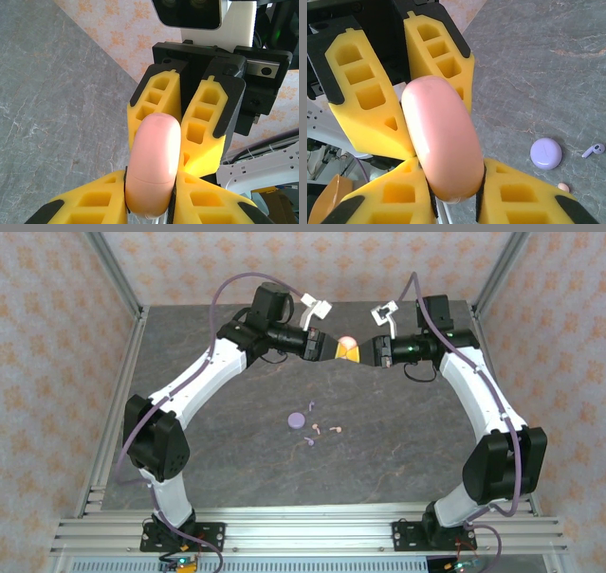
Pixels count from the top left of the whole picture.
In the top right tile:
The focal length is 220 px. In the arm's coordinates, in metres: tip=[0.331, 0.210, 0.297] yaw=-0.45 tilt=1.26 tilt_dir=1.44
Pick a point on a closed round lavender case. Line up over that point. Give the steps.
Closed round lavender case: pixel (546, 153)
Spot straight below the gripper: (459, 171)
Error right in the image ≈ -0.069 m, after correcting for the viewing angle (in raw pixels, the point is right of the landing spot)
Error up in the image ≈ 0.102 m
Image right, in the arm's axes = (cos(yaw), sin(yaw)) = (cos(-0.45), sin(-0.45)) = (0.900, -0.435)
Image up, in the arm's axes = (-sin(yaw), cos(yaw)) = (0.435, 0.900)
Move = error right × image right + error up × image up = -0.069 × (0.900, -0.435) + 0.102 × (0.435, 0.900) = (-0.018, 0.122) m
Target = tip + move = (0.331, 0.210) + (-0.018, 0.122) = (0.313, 0.332) m
Length of the move = √((-0.018)² + 0.122²) = 0.123 m
Lined up before the move (within 0.02 m)? 0.123 ≥ 0.02, so no
